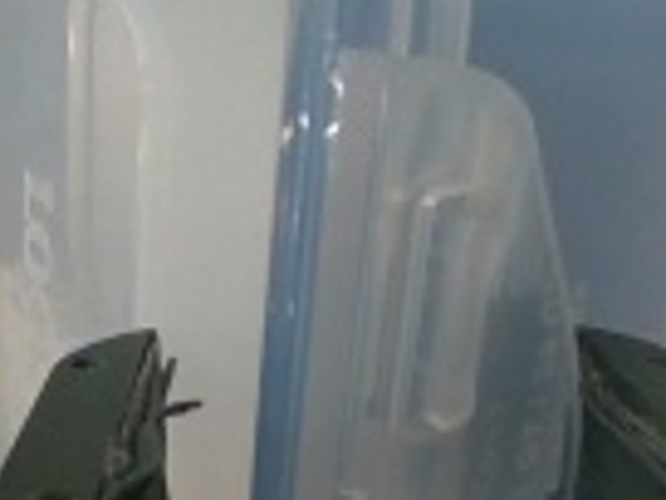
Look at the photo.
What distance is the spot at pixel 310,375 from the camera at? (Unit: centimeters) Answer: ~7.8 cm
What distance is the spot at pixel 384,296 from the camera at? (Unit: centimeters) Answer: ~7.9 cm
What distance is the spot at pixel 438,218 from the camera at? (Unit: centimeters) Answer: ~8.0 cm
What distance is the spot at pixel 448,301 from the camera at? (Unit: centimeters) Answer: ~8.3 cm
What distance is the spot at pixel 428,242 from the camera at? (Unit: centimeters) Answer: ~8.0 cm
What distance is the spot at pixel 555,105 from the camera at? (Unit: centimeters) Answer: ~9.4 cm
